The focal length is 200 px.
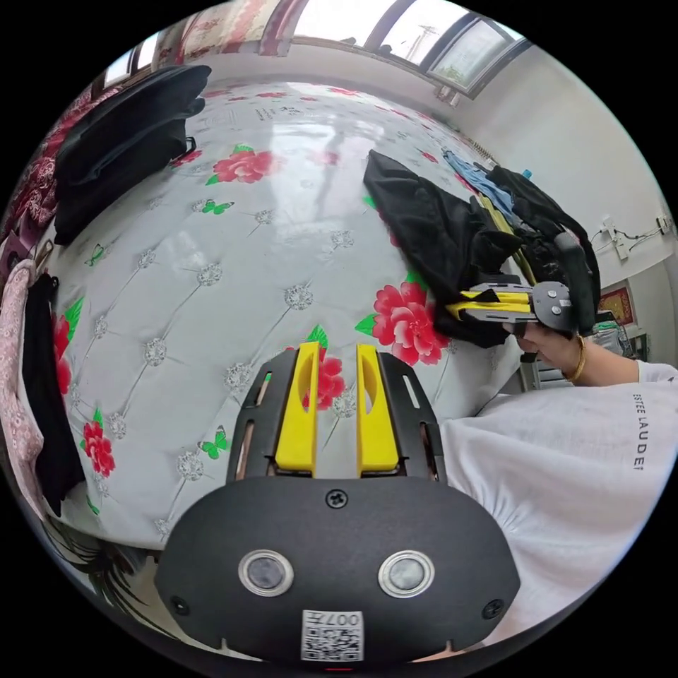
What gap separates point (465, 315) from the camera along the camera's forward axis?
256mm

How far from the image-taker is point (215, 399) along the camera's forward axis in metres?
0.19

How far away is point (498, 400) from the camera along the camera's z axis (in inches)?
11.12

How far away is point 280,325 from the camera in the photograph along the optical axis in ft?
0.76

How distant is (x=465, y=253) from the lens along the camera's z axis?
351 millimetres

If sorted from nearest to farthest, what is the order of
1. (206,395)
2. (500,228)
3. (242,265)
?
1. (206,395)
2. (242,265)
3. (500,228)

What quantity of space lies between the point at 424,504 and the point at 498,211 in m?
0.96

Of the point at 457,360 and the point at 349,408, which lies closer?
the point at 349,408

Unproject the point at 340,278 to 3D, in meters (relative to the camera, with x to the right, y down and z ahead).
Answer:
(-0.003, -0.093, 0.268)

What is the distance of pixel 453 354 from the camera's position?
29.2 centimetres

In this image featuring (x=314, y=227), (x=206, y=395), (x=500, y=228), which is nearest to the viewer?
(x=206, y=395)

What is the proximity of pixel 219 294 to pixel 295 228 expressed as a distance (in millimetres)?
149

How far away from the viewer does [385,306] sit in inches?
10.98

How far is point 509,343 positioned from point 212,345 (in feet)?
1.81

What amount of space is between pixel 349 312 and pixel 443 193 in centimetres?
45.8

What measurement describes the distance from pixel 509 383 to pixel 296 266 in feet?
1.54

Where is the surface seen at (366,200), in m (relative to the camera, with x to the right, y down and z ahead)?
(0.047, -0.278, 0.323)

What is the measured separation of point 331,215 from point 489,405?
16.90 inches

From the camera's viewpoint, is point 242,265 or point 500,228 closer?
point 242,265

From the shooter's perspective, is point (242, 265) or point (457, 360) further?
point (457, 360)

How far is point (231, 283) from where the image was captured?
0.23 metres

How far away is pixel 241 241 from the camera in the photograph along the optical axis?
240 millimetres

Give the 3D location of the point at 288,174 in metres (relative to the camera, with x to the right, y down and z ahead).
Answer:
(-0.104, -0.330, 0.292)
